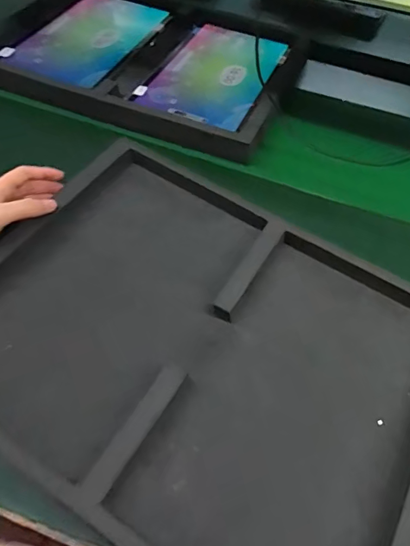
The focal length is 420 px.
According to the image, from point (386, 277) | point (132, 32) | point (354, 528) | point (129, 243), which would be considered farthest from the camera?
point (132, 32)

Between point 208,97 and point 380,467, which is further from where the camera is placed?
point 208,97

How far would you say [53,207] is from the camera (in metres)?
0.450

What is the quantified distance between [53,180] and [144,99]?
181 mm

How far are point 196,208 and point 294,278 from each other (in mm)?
138

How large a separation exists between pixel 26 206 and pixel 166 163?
0.148 m

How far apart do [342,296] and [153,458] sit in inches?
8.55

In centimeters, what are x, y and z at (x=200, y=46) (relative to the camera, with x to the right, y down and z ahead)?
(-0.6, -35.8, 63.8)

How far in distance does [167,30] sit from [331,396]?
1.958 ft

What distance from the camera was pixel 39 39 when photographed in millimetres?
630

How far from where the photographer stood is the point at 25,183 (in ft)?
1.525

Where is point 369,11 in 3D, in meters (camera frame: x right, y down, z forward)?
(0.285, -0.455, 0.651)

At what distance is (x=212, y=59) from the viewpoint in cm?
62.0

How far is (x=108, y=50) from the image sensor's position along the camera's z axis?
24.28 inches

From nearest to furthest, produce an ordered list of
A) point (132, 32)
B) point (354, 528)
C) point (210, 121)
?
1. point (354, 528)
2. point (210, 121)
3. point (132, 32)

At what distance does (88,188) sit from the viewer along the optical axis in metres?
0.472

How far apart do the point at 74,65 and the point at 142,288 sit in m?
0.365

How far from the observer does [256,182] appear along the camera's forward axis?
524mm

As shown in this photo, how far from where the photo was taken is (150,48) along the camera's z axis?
63.2cm

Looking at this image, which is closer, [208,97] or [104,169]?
[104,169]

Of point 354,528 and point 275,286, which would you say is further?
point 275,286

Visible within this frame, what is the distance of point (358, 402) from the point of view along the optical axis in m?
0.375

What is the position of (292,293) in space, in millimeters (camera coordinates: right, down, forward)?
(90, 19, 419)
